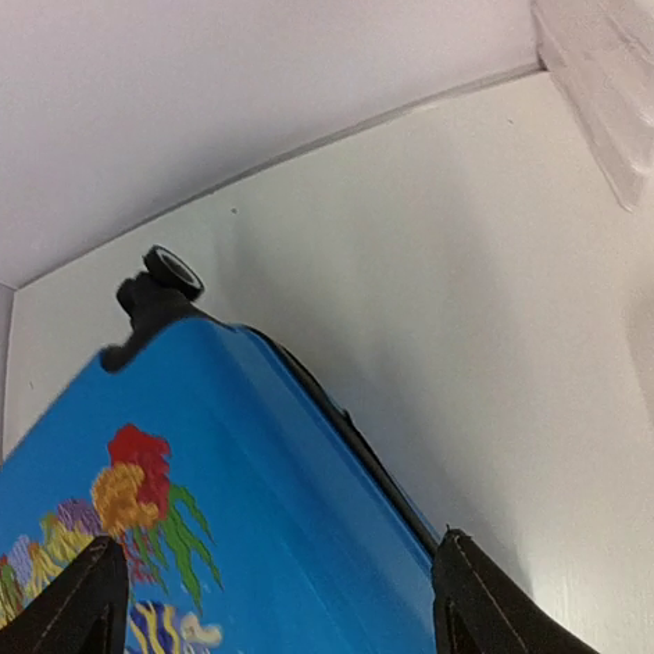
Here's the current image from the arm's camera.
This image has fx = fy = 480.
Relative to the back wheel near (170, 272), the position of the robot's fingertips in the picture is lower.
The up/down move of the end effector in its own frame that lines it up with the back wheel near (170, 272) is 3.5 cm down.
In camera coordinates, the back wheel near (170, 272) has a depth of 35.0 cm.
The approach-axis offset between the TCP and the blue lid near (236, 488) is 11.1 cm.
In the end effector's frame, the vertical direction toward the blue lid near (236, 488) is down.
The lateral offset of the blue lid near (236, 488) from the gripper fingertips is 2.1 cm left.
